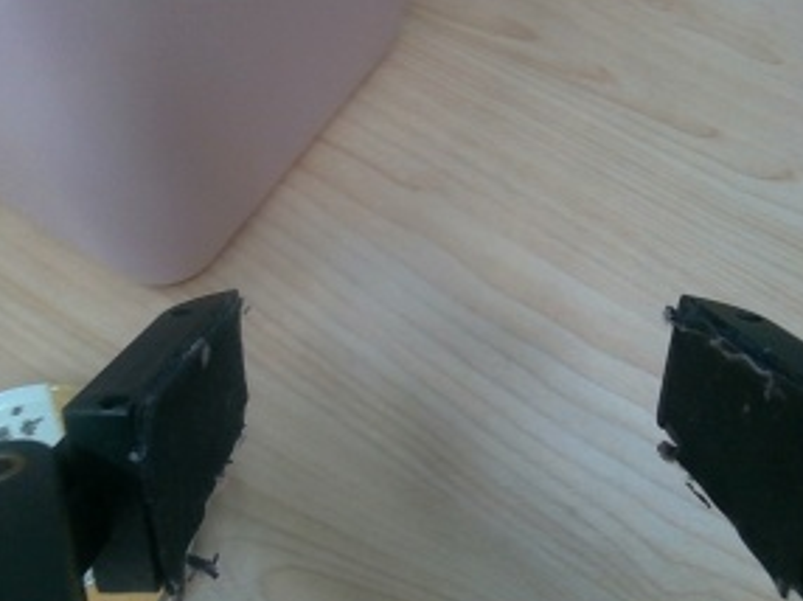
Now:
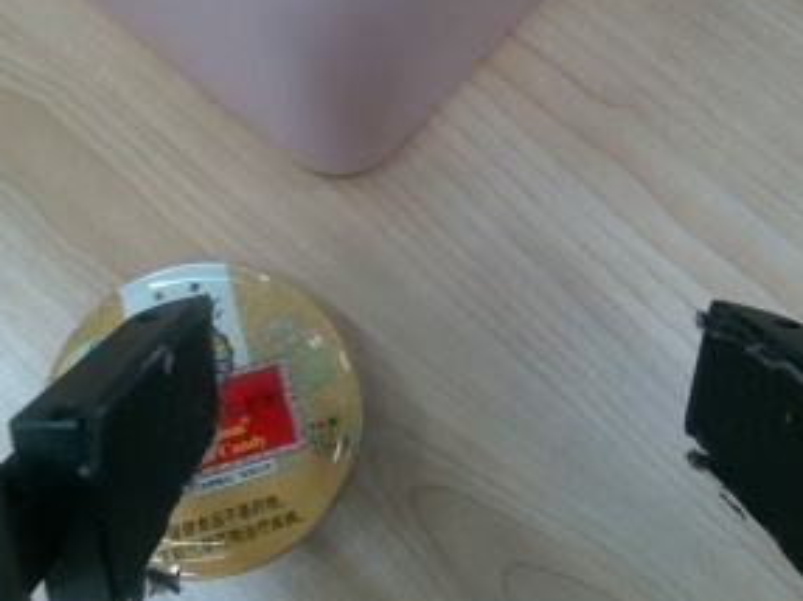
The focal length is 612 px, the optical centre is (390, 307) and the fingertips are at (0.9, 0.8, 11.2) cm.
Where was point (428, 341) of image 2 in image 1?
[264, 427]
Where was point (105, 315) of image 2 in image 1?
out of view
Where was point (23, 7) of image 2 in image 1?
out of view
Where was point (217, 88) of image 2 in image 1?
[43, 221]
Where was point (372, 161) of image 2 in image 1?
[198, 267]
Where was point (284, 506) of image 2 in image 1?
out of view
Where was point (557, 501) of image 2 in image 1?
[402, 562]
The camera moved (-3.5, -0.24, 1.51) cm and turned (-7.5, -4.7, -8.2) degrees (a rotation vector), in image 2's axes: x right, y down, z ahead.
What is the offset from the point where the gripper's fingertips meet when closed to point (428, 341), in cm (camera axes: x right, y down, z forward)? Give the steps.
Same point in image 1: (264, 427)
Lens distortion: small
With the camera's turn undone = (264, 427) rotated by (7.5, 4.7, 8.2) degrees = (307, 330)
Shift in x = 307 - 428 = -121 px
Pixels from centre = 307 - 390 = -83 px
Depth = (focal length * move right - pixels from centre * move ahead) / shift = (612 * (-3.5) - (-83) * 1.51) / (-121) = (-2142 - (-125.33)) / (-121) = -2016.67 / (-121) = 16.7 cm
Right of the camera = (x - centre x) * depth / focal length = (428 - 390) * 16.7 / 612 = 1.0 cm
Down from the camera = (y - centre y) * depth / focal length = (341 - 307) * 16.7 / 612 = 0.9 cm
From the fingertips = (right, down, depth) - fingertips = (1.0, 0.9, 16.7) - (0.9, 0.8, 11.2) = (0.1, 0.1, 5.5) cm
Would the fingertips close on that exact spot? no
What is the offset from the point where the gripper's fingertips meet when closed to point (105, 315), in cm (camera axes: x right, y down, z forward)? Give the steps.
Same point in image 1: out of view, so can't triangulate
Depth ~ 13.0 cm
Right of the camera = (x - centre x) * depth / focal length = (105 - 390) * 13.0 / 612 = -6.1 cm
Down from the camera = (y - centre y) * depth / focal length = (315 - 307) * 13.0 / 612 = 0.2 cm
From the fingertips = (right, down, depth) - fingertips = (-6.1, 0.2, 13.0) - (0.9, 0.8, 11.2) = (-7.0, -0.6, 1.8) cm
Would the fingertips close on that exact spot? no
